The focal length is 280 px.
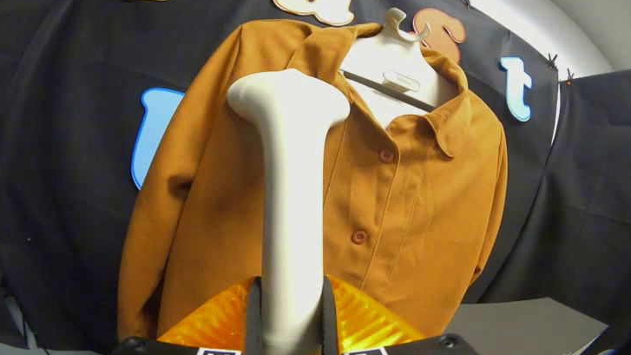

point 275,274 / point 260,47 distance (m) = 0.259
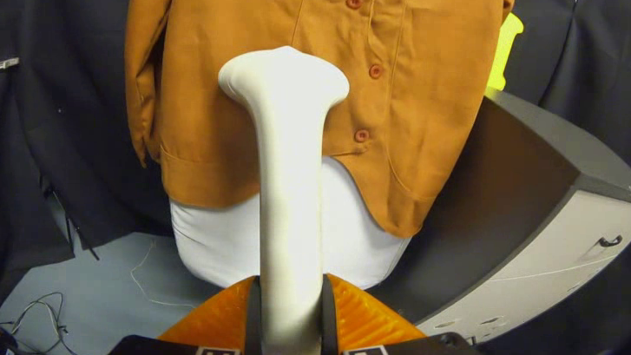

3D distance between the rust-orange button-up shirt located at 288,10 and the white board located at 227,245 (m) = 0.315
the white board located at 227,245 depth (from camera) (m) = 0.341
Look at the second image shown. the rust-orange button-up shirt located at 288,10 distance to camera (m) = 0.221
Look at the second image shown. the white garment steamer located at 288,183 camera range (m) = 0.129
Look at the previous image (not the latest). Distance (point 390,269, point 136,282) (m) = 0.271
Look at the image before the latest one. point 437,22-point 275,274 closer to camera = point 275,274
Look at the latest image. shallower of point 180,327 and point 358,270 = point 180,327
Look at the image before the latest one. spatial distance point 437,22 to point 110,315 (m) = 1.436
